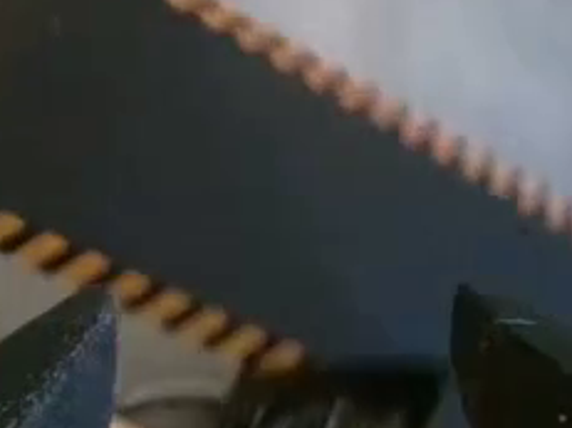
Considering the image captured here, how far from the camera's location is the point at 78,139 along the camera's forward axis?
1084mm

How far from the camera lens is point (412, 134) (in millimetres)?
1351

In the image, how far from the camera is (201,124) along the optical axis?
117.7cm

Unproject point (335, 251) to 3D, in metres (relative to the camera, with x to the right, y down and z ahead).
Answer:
(0.071, 0.055, 1.233)

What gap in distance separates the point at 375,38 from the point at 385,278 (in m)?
0.426

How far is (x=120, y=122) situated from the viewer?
1.118 metres

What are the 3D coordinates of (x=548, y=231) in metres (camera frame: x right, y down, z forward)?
(0.449, 0.028, 1.442)

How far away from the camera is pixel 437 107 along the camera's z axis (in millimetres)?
1426

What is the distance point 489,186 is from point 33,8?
0.802 metres

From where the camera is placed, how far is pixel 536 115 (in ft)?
5.021

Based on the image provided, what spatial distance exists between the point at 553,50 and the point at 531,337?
5.283 feet

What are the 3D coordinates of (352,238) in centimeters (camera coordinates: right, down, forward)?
(9.8, 3.7, 125.2)

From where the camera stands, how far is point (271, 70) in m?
1.256

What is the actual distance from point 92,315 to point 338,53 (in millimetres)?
1299

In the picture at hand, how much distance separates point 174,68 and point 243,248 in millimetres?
287

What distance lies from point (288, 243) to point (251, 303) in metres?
0.110

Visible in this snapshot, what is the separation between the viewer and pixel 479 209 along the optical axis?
138.3 centimetres

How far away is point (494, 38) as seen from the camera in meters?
1.525
